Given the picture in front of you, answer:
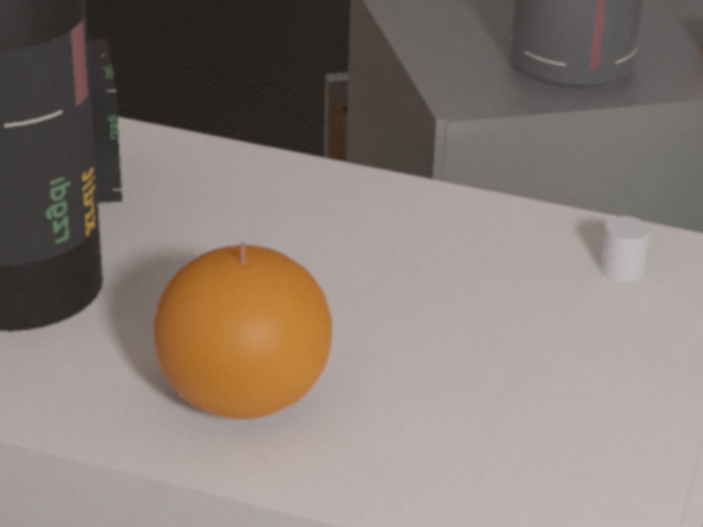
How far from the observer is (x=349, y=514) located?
0.715 m

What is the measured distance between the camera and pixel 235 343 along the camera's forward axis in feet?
2.371

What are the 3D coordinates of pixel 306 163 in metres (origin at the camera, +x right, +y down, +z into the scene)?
(-0.027, -0.061, 0.980)

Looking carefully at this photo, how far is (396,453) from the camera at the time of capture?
0.751 m

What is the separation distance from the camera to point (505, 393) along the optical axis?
31.18 inches

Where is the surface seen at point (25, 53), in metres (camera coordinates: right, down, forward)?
(-0.149, -0.096, 0.748)

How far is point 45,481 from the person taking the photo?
2.481 feet

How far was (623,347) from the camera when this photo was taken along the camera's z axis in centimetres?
82.7

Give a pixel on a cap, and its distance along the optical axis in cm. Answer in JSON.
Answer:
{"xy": [625, 248], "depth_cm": 86.7}

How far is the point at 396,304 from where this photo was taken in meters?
0.854

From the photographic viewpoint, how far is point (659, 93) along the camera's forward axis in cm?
101.7
